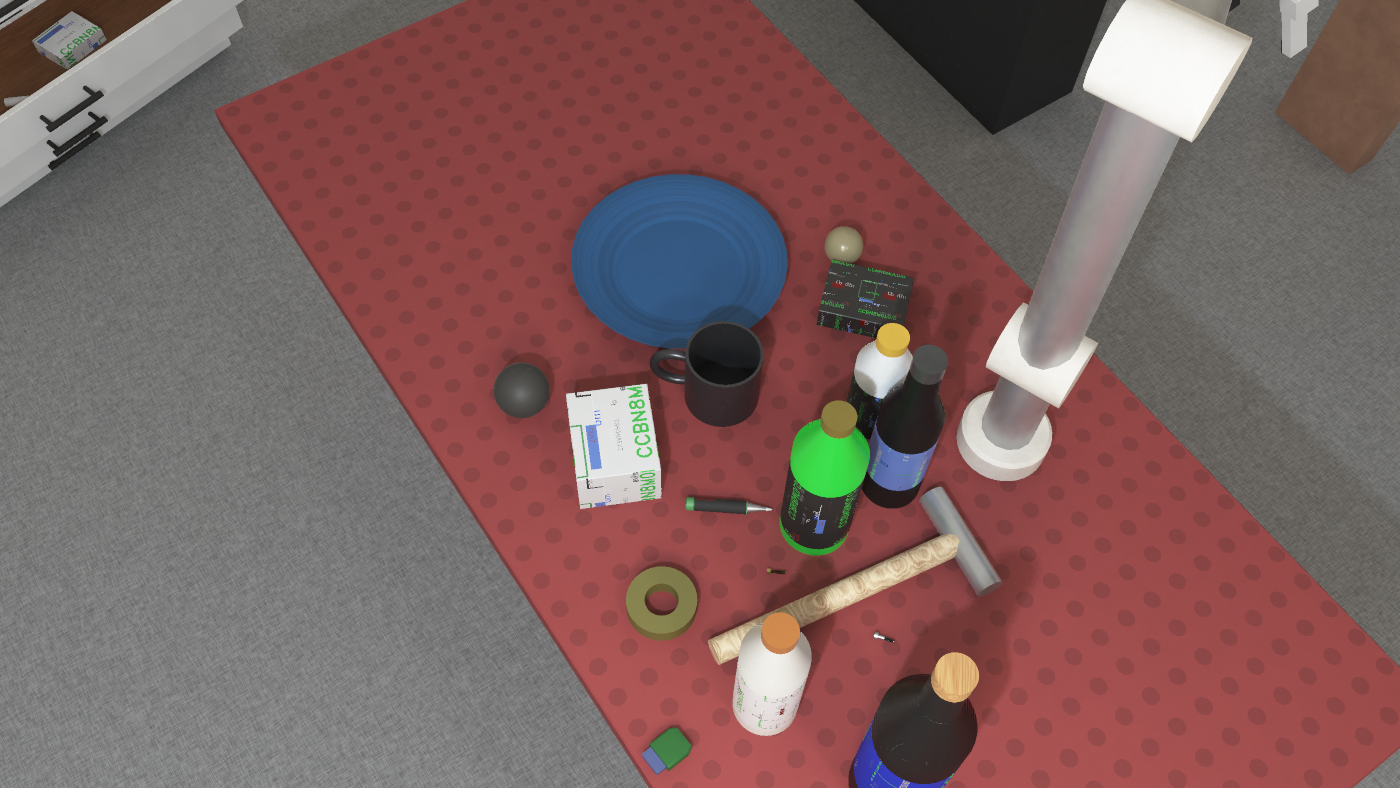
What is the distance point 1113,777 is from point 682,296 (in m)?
0.644

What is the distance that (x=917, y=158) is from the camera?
93.23 inches

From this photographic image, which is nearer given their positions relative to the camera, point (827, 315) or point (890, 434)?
point (890, 434)

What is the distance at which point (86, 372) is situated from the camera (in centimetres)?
209.5

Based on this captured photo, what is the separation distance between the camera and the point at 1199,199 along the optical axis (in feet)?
7.657

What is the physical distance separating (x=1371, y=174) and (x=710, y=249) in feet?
5.136

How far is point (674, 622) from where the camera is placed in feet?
3.915

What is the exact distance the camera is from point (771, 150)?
4.965ft

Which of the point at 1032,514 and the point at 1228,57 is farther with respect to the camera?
the point at 1032,514

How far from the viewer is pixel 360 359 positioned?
2.119 meters

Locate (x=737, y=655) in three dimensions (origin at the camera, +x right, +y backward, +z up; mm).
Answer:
(34, -1183, -240)

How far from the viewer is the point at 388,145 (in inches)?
59.21

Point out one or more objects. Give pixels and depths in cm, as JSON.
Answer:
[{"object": "mug", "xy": [717, 364], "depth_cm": 135.6}, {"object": "bottle", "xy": [771, 675], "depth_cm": 103.8}]

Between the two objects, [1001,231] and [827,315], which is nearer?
[827,315]

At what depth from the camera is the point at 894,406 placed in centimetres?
115.2

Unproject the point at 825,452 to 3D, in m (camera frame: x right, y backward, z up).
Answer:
(0.108, -1.106, -0.050)

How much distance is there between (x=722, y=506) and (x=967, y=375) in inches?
12.11

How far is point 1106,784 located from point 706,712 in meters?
0.361
